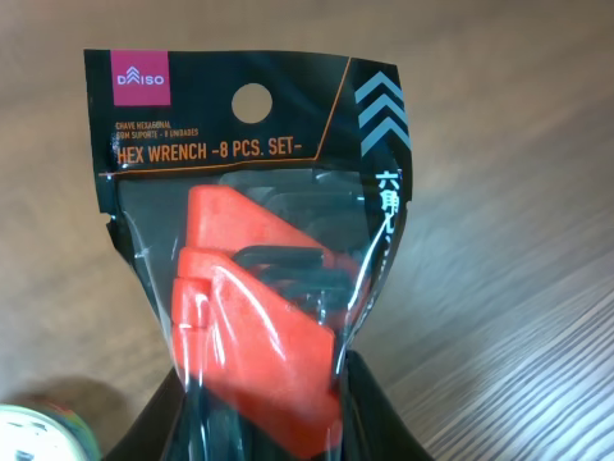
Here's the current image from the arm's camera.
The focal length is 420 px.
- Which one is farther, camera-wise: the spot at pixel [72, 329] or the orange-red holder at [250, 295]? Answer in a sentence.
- Looking at the spot at pixel [72, 329] and the orange-red holder at [250, 295], the one further back is the spot at pixel [72, 329].
